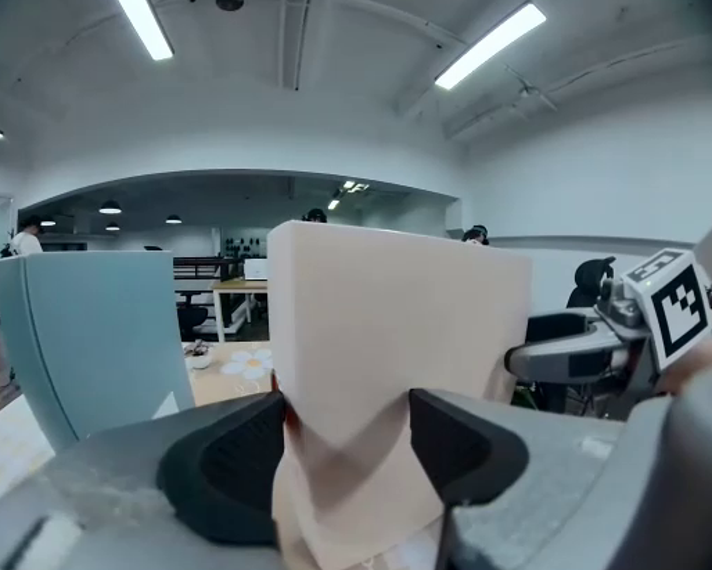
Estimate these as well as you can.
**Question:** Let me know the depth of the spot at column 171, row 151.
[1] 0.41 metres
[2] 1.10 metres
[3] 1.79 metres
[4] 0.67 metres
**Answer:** [3]

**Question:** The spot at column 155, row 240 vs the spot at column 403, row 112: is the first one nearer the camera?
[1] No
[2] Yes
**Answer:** [1]

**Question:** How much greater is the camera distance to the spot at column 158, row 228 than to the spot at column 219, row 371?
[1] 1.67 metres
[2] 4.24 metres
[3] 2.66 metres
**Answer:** [2]

